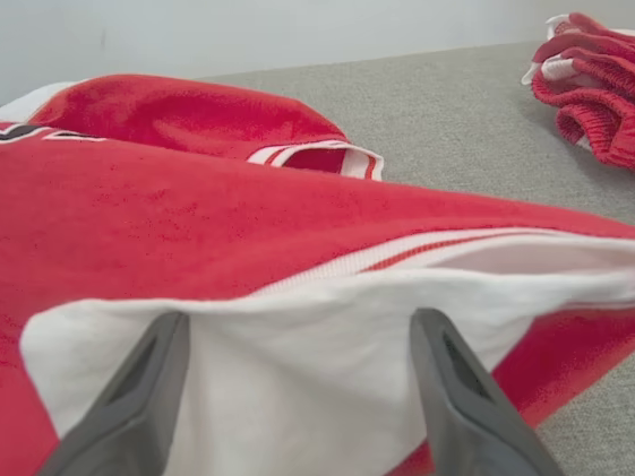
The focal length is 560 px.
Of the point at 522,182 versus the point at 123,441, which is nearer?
the point at 123,441

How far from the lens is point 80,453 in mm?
73

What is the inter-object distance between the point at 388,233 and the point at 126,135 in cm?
15.0

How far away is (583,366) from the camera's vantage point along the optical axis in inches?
5.32

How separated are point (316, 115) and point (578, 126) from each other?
0.139 metres

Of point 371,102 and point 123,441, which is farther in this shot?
point 371,102

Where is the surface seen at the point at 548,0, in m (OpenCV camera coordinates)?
(0.242, -0.247, 0.611)

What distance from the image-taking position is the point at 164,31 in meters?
0.589

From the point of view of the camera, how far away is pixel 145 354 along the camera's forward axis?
3.72 inches

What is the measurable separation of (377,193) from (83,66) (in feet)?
1.766

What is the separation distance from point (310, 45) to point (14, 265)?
487 mm

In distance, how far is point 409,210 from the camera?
147 mm

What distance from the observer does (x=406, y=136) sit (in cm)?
31.3

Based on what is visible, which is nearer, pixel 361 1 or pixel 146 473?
pixel 146 473

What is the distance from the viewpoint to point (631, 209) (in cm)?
24.9

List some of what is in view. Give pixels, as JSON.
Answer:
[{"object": "white sleeve", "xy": [295, 396]}]

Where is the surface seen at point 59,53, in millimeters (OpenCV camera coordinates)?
(-262, -187, 590)

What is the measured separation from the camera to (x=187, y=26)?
0.590 meters
